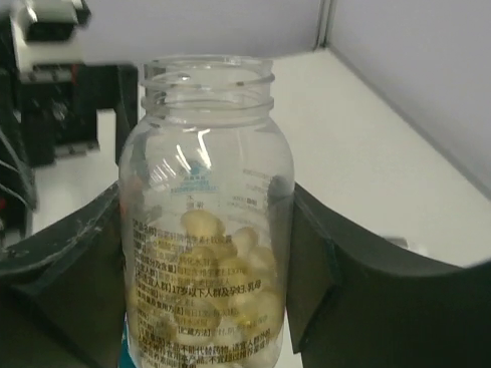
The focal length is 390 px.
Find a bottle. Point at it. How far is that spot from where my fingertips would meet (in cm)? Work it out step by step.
Where the fingertips would meet: at (207, 181), depth ≈ 14.9 cm
Bottle: at (206, 169), depth ≈ 9.9 cm
Forward = object depth - fingertip depth = 9.9 - 14.9 = -5.0 cm
Right of the fingertips ≈ 0.0 cm
Down from the fingertips ≈ -0.9 cm
Straight-line distance = √(forward² + right² + down²) = √((-5.0)² + 0.0² + (-0.9)²) = 5.1 cm
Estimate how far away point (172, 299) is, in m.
0.102
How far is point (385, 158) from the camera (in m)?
0.700
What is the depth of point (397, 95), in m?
0.796
